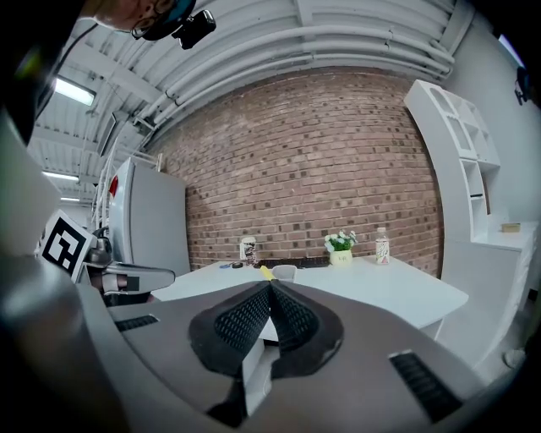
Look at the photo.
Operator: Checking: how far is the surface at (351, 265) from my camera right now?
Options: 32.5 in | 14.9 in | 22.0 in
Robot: 22.0 in
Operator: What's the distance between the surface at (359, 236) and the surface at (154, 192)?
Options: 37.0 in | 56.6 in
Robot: 56.6 in
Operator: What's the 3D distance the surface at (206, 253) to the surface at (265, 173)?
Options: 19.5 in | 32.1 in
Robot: 32.1 in
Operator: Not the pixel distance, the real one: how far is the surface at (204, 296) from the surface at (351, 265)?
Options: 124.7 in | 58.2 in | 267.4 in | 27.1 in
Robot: 27.1 in
